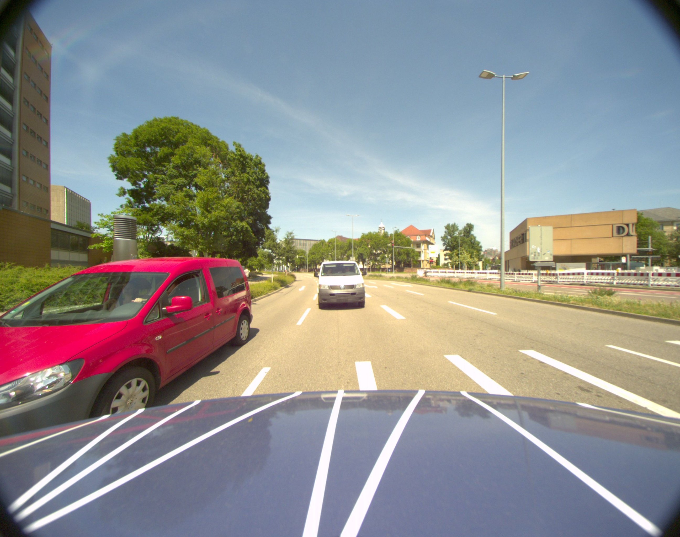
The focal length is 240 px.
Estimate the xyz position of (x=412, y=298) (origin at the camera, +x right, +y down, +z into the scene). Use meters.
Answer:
(3.76, 1.46, 12.63)

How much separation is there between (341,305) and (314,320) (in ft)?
10.5

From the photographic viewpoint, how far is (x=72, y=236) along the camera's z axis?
794 inches

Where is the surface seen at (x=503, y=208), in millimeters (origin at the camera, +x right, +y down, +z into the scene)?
(8931, -3462, 13158)

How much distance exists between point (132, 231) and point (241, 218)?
15138mm

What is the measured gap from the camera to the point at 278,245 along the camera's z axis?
20.8 meters

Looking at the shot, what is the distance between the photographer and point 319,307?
367 inches

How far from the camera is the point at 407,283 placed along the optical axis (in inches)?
967

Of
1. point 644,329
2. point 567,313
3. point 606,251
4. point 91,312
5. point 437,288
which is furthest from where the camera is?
point 606,251

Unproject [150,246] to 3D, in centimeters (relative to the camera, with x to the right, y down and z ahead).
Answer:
(-2606, -341, 3257)

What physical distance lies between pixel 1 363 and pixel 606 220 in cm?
4053

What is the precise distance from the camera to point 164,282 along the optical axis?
315 centimetres

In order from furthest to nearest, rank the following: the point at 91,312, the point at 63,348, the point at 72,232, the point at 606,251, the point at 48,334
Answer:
the point at 606,251 > the point at 72,232 > the point at 91,312 > the point at 48,334 > the point at 63,348

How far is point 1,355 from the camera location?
6.86ft

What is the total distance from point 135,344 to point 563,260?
4158 centimetres

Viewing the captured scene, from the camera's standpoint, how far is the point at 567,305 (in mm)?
8767

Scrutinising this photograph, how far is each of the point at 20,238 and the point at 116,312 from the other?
20.2m

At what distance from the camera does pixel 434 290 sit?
16.8 meters

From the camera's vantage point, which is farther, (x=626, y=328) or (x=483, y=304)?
(x=483, y=304)

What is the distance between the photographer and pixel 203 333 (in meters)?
3.57

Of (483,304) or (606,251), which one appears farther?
(606,251)

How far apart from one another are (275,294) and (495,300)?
13137mm

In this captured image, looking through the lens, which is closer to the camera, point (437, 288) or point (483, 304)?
point (483, 304)
